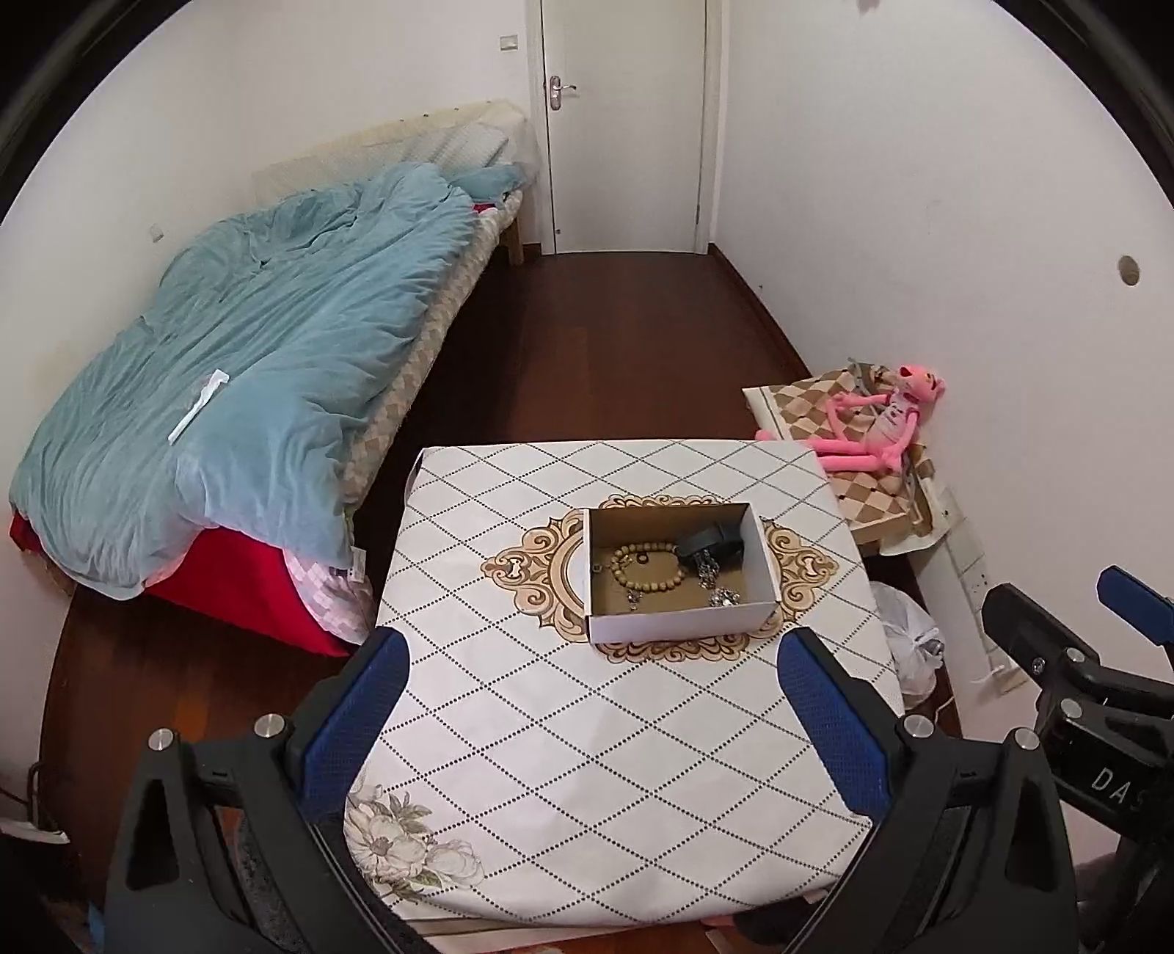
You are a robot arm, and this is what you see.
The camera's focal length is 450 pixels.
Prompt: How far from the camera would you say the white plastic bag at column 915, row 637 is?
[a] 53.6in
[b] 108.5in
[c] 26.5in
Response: [c] 26.5in

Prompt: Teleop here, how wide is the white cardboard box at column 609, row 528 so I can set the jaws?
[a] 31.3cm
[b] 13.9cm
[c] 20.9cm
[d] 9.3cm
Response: [b] 13.9cm

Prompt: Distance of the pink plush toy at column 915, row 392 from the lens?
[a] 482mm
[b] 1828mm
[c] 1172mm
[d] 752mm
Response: [d] 752mm

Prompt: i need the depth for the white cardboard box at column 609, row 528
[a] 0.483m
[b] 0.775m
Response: [a] 0.483m

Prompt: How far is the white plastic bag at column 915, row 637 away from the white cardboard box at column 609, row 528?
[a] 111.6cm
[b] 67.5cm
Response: [b] 67.5cm

